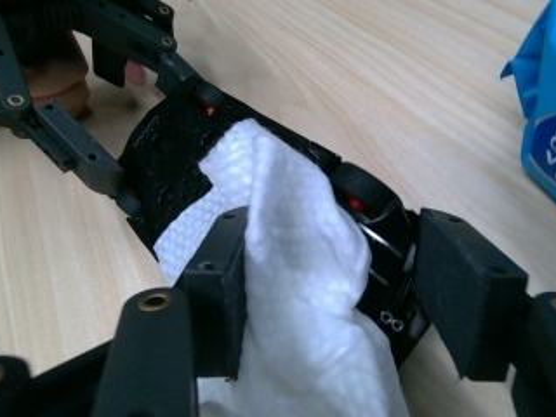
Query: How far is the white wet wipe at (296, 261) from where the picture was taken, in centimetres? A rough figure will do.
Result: Roughly 9 cm from the viewpoint.
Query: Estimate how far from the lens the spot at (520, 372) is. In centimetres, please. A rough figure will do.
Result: Maybe 6 cm.
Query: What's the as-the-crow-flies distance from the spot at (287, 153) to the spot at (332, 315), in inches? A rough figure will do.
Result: About 2 in.
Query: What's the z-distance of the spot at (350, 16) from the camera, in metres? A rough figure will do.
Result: Its depth is about 0.22 m.
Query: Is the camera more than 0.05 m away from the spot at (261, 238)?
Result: Yes.
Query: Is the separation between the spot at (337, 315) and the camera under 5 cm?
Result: No.
